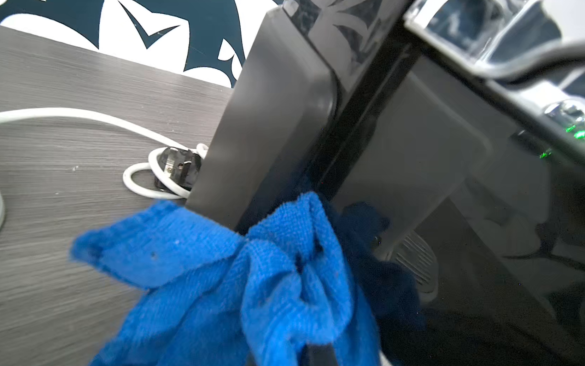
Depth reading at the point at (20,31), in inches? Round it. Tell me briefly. Looks like 11in.
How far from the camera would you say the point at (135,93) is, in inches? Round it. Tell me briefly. Close to 12in.
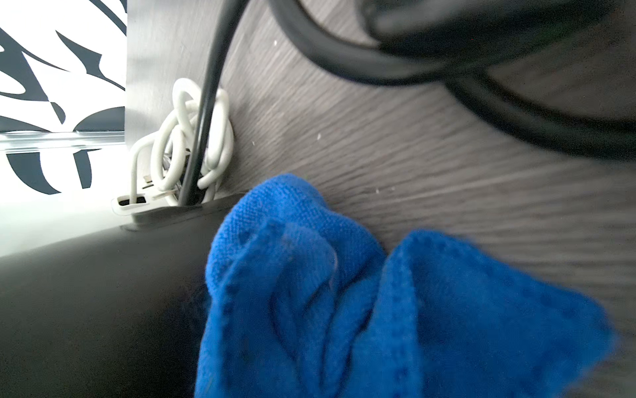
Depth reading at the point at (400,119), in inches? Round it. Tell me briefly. Looks like 3in.
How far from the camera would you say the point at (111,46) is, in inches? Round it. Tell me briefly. Close to 15in.
